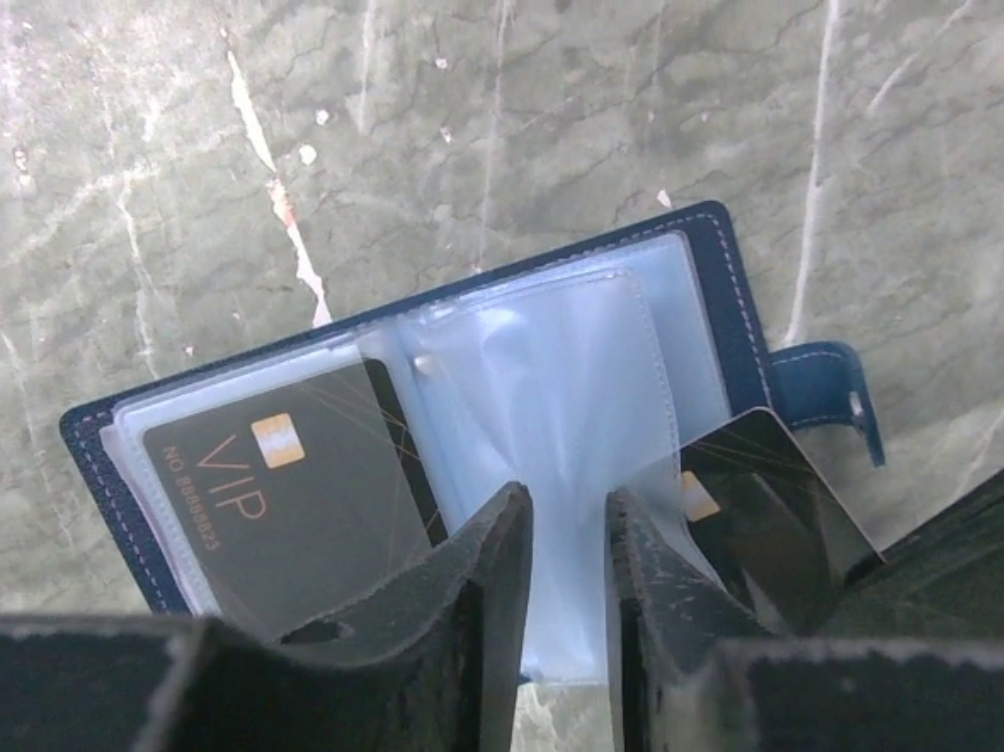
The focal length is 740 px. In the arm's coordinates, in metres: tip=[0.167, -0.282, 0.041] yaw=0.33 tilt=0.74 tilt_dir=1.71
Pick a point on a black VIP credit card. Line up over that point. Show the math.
Black VIP credit card: pixel (290, 468)
Where the gripper would land: (559, 483)
Gap right in the image: about -0.058 m
Gap up in the image: about 0.002 m
Image right, in the arm's axes = (cos(yaw), sin(yaw)) = (cos(0.33), sin(0.33)) = (0.946, 0.324)
Image up, in the arm's axes = (-sin(yaw), cos(yaw)) = (-0.324, 0.946)
Move = gap right * image right + gap up * image up = -0.058 * (0.946, 0.324) + 0.002 * (-0.324, 0.946) = (-0.056, -0.017) m
Target = tip + move = (0.167, -0.282) + (-0.056, -0.017) = (0.111, -0.299) m
Distance to move = sqrt((-0.056)^2 + (-0.017)^2) = 0.059 m
Lined up already (within 0.02 m)? 0.059 >= 0.02, so no
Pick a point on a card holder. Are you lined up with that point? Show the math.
Card holder: pixel (645, 281)
Where the gripper would land: (559, 483)
Gap right in the image: about 0.020 m
Gap up in the image: about 0.044 m
Image right, in the arm's axes = (cos(yaw), sin(yaw)) = (cos(0.33), sin(0.33)) = (0.946, 0.324)
Image up, in the arm's axes = (-sin(yaw), cos(yaw)) = (-0.324, 0.946)
Move = gap right * image right + gap up * image up = 0.020 * (0.946, 0.324) + 0.044 * (-0.324, 0.946) = (0.005, 0.048) m
Target = tip + move = (0.167, -0.282) + (0.005, 0.048) = (0.172, -0.234) m
Distance to move = sqrt(0.005^2 + 0.048^2) = 0.048 m
Lined up (within 0.02 m)? 0.048 >= 0.02, so no
